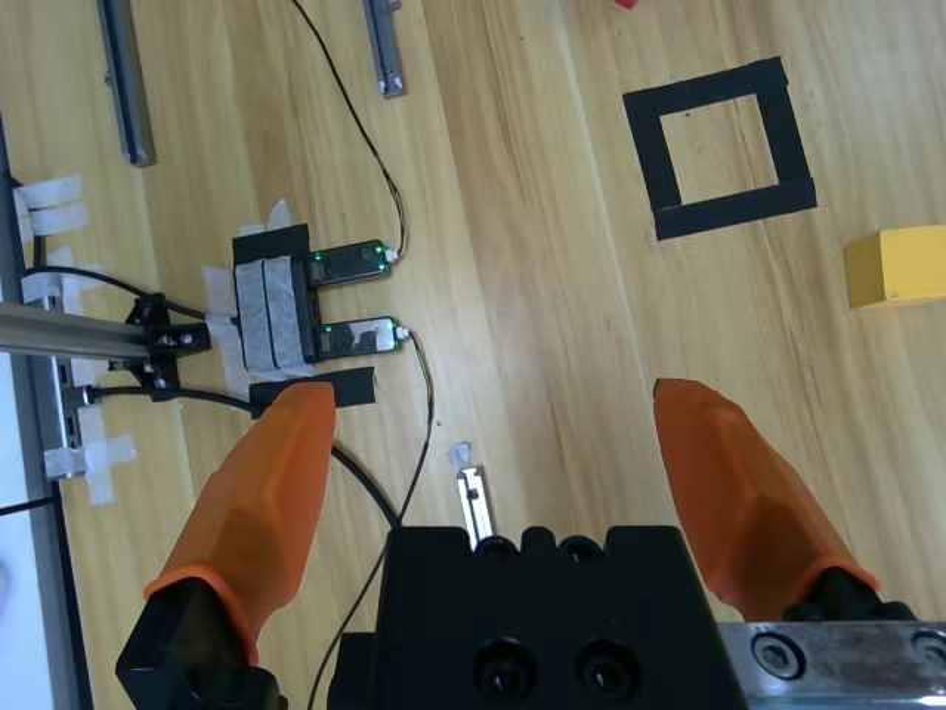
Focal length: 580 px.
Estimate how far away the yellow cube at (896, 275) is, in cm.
33.3
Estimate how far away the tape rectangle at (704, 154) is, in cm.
36.7
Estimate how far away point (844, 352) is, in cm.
36.1
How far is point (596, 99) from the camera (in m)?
0.385
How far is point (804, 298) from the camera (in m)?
0.365
